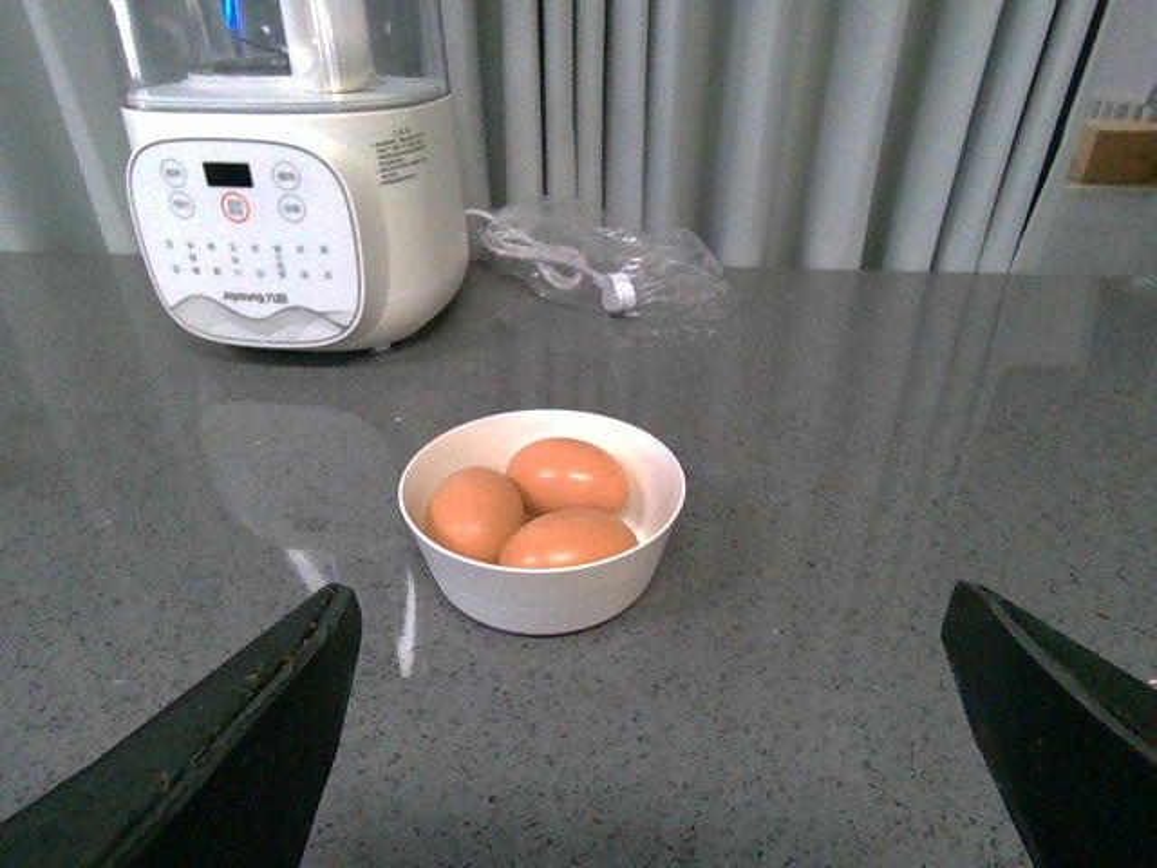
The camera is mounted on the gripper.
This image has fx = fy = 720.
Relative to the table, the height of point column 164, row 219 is 11 cm.
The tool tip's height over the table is 15 cm.
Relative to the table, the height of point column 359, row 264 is 8 cm.
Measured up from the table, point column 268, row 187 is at 13 cm.
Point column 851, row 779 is 0 cm above the table.
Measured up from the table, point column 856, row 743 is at 0 cm.
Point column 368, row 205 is 11 cm above the table.
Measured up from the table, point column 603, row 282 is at 2 cm.
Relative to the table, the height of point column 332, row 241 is 9 cm.
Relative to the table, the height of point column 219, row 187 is 13 cm.
